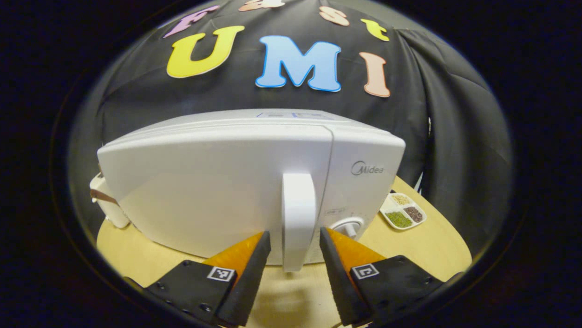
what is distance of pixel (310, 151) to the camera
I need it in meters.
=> 0.103 m
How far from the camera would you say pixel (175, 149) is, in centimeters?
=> 9.3 cm
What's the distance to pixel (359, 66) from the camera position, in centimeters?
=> 50.6 cm
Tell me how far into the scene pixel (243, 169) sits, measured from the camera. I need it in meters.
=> 0.105 m
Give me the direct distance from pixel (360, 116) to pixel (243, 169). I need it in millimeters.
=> 653 mm
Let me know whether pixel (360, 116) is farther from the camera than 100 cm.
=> no
